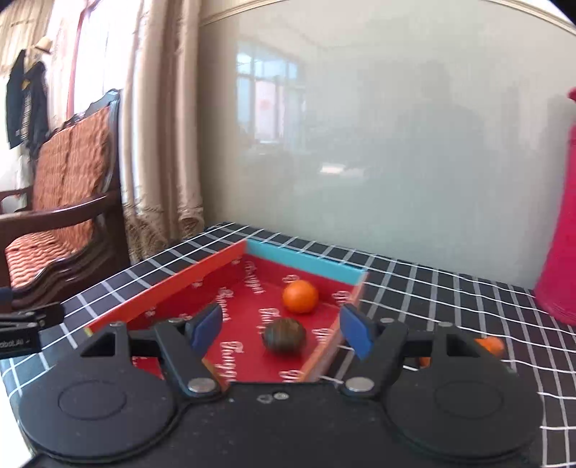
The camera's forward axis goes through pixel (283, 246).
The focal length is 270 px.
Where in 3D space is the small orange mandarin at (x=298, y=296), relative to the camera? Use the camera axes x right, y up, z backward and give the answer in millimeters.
18, -55, -282

